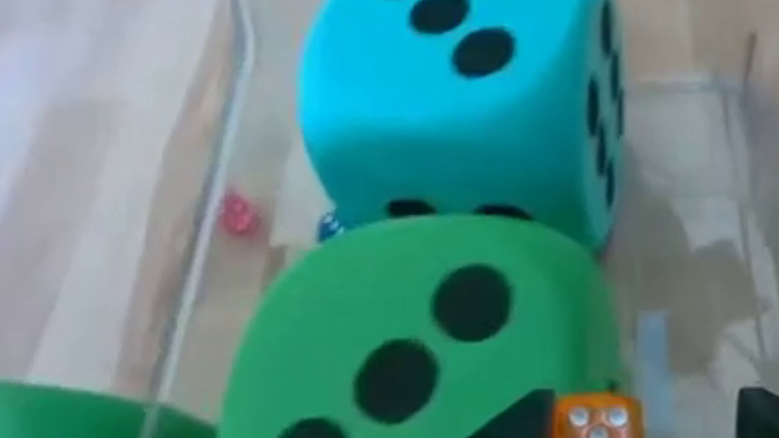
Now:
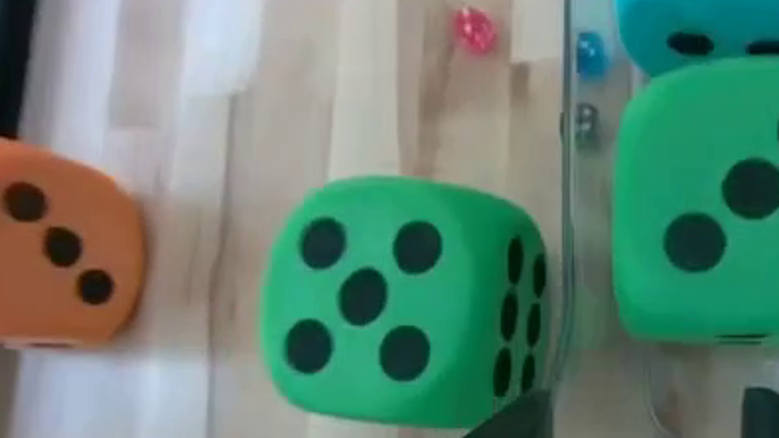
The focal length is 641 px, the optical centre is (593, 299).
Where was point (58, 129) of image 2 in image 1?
out of view
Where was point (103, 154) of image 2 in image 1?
out of view
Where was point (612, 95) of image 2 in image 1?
hidden
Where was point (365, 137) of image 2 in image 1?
[86, 333]
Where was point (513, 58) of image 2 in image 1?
[273, 242]
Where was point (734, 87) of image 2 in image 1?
[388, 252]
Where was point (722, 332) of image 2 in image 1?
out of view
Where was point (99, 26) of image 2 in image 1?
out of view
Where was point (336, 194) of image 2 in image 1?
out of view
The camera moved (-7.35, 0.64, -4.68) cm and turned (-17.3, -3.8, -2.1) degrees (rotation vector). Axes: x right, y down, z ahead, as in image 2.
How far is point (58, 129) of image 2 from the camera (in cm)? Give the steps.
Match in image 1: out of view, so can't triangulate
Depth by eye: about 33.1 cm
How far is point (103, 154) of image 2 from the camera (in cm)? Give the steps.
Match in image 1: out of view, so can't triangulate
Depth by eye: about 32.3 cm
